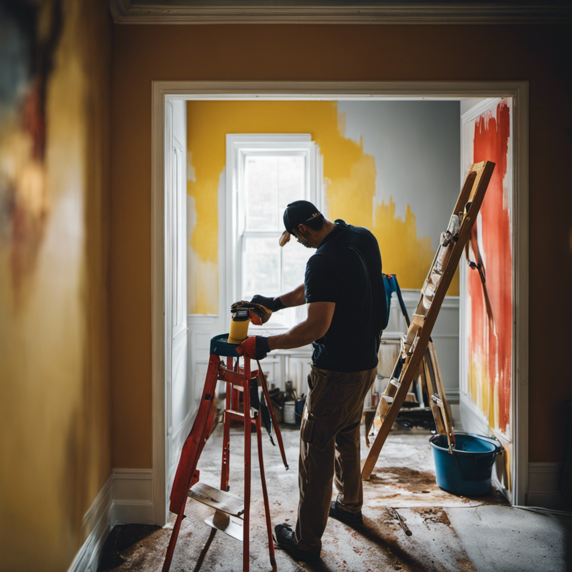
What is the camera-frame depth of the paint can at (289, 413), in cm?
409.4
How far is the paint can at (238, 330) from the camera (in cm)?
201.6
